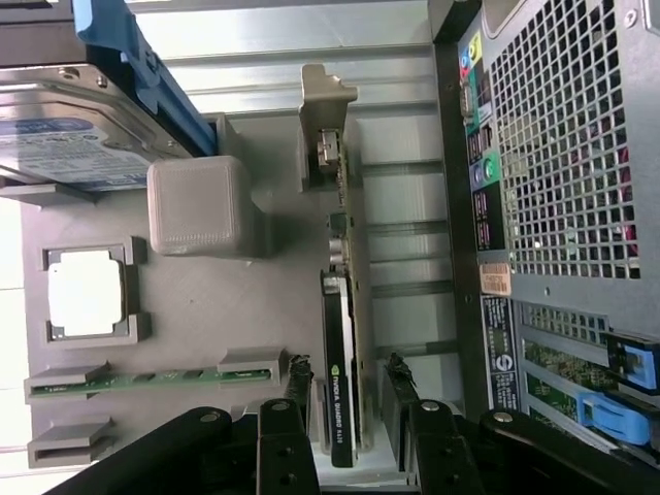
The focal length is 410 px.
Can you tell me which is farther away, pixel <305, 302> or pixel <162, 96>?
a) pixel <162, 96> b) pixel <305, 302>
b
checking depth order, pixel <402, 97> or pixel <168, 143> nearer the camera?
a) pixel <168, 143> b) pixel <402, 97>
a
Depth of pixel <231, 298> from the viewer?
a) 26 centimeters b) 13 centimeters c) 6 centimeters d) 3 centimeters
a
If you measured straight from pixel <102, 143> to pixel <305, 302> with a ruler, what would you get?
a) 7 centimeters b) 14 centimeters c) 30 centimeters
b
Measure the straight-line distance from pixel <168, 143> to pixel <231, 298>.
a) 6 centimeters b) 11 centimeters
b
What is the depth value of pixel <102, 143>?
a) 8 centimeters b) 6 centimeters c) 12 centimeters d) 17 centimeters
d
